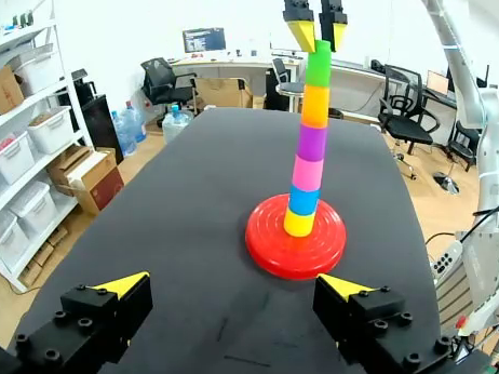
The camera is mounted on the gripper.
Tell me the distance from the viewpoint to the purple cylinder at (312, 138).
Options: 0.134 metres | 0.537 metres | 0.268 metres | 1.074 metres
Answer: 0.268 metres
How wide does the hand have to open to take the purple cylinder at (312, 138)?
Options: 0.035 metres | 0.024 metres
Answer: 0.035 metres
